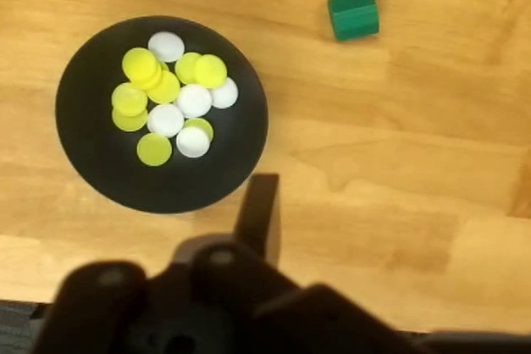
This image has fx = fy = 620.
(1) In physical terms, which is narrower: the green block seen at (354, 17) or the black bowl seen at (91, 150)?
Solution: The green block.
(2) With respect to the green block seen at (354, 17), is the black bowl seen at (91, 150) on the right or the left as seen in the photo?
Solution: Left.
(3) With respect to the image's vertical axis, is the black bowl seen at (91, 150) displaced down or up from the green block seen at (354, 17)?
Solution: Down.
